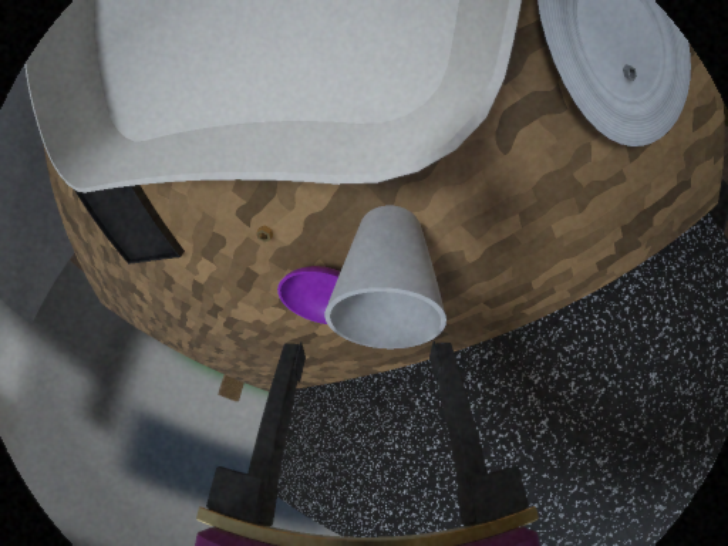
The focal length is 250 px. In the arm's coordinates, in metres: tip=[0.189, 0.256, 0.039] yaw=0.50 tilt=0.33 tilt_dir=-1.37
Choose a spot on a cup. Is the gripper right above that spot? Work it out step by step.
Cup: at (387, 268)
Where the gripper would land: (379, 233)
Gap right in the picture ≈ 0.007 m
Gap up in the picture ≈ 0.032 m, after correcting for the viewing angle (in raw pixels, the point is below the landing spot)
Picture right, in the arm's axes = (cos(yaw), sin(yaw)) = (cos(0.50), sin(0.50)) = (0.878, 0.479)
Picture up, in the arm's axes = (-sin(yaw), cos(yaw)) = (-0.479, 0.878)
Move = gap right · picture right + gap up · picture up = 0.007 · (0.878, 0.479) + 0.032 · (-0.479, 0.878) = (-0.009, 0.031) m
Goal = tip + move = (0.189, 0.256) + (-0.009, 0.031) = (0.180, 0.287) m
Distance to move = √((-0.009)² + 0.031²) = 0.032 m
Lined up (within 0.02 m)? 0.032 ≥ 0.02, so no
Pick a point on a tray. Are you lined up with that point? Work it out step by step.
Tray: at (131, 223)
Where the gripper would land: (379, 233)
Gap right in the picture ≈ -0.301 m
Gap up in the picture ≈ 0.012 m
Picture right, in the arm's axes = (cos(yaw), sin(yaw)) = (cos(0.50), sin(0.50)) = (0.878, 0.479)
Picture up, in the arm's axes = (-sin(yaw), cos(yaw)) = (-0.479, 0.878)
Move = gap right · picture right + gap up · picture up = -0.301 · (0.878, 0.479) + 0.012 · (-0.479, 0.878) = (-0.270, -0.134) m
Goal = tip + move = (0.189, 0.256) + (-0.270, -0.134) = (-0.081, 0.122) m
Distance to move = √((-0.270)² + (-0.134)²) = 0.301 m
Lined up (within 0.02 m)? 0.301 ≥ 0.02, so no
